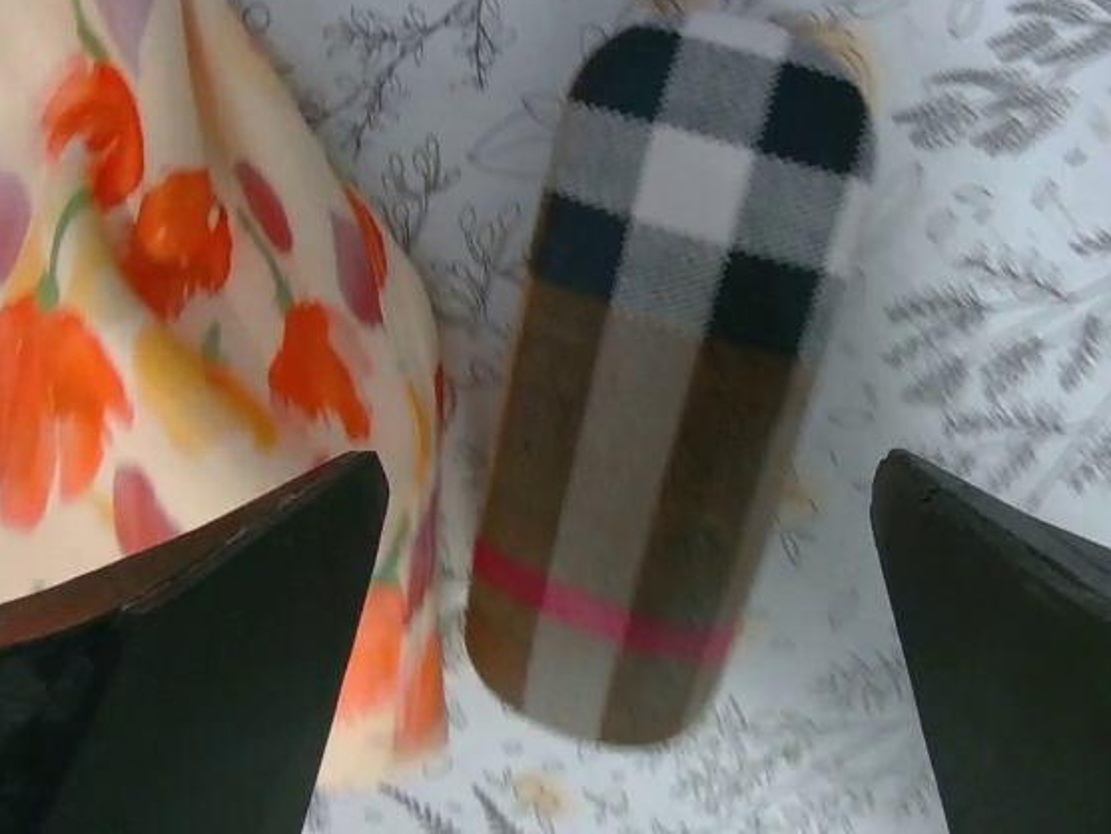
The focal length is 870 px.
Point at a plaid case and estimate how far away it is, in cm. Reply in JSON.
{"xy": [711, 170], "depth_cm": 14.9}
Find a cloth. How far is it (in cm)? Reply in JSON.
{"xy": [106, 324], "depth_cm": 16.1}
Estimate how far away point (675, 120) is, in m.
0.15
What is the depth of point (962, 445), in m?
0.20
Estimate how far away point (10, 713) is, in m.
0.06
